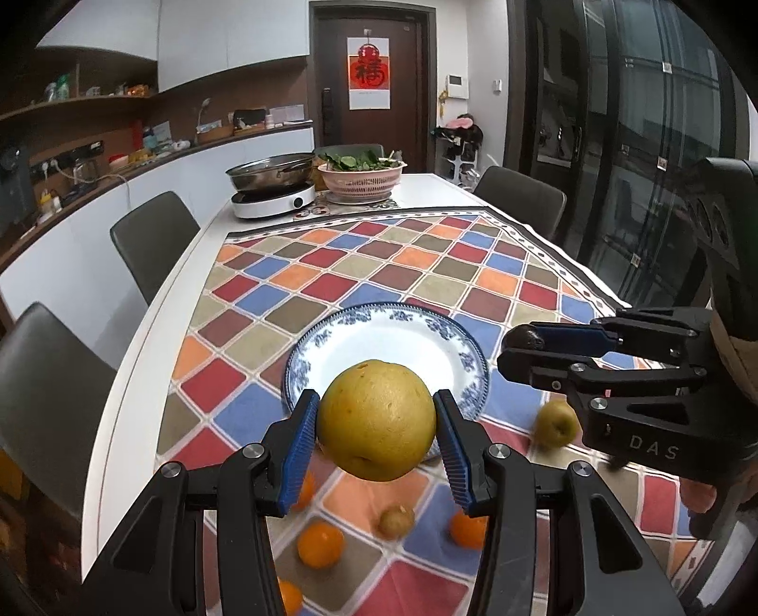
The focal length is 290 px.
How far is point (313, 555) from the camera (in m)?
0.152
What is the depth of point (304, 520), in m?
0.192
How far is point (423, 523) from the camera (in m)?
0.191
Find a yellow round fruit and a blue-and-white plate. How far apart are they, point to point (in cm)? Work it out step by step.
Yellow round fruit: at (374, 420), depth ≈ 9.1 cm
Blue-and-white plate: at (414, 336), depth ≈ 35.3 cm
Difference across the image ≈ 5.0 cm
Depth difference = 35.3 − 9.1 = 26.2 cm
Straight-line distance = √(difference across the image² + depth difference²) = √(5.0² + 26.2²) = 26.7 cm
